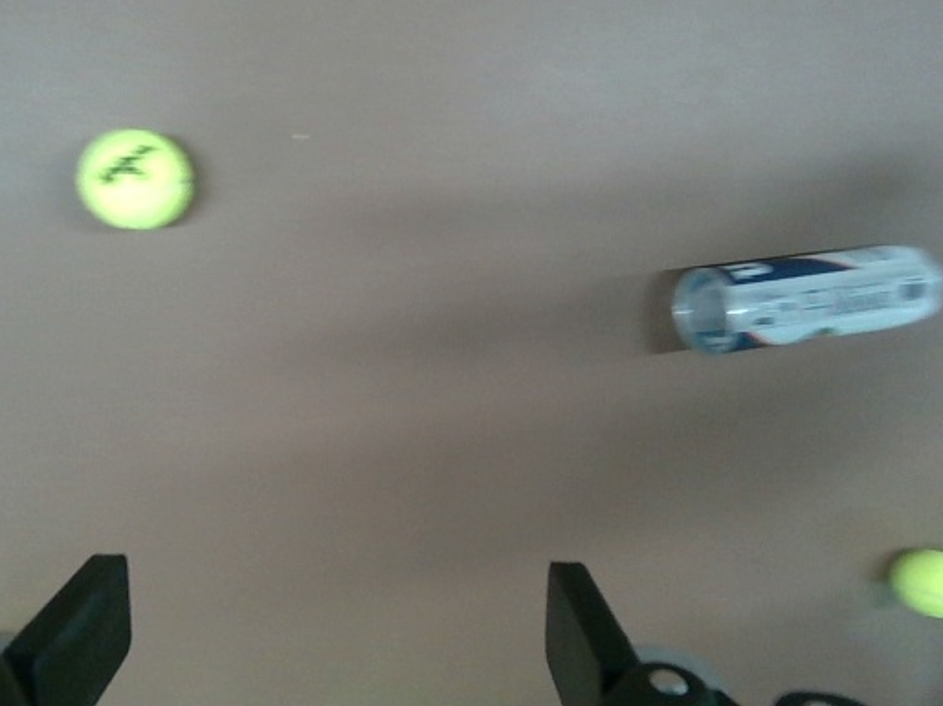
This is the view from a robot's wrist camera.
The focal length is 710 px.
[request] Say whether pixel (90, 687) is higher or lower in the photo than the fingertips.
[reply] Lower
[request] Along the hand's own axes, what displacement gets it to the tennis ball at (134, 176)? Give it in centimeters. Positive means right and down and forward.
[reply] -15.4, -13.8, 31.6
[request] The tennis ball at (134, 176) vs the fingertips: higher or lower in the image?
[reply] Higher
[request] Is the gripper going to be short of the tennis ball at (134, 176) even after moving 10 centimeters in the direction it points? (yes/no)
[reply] Yes
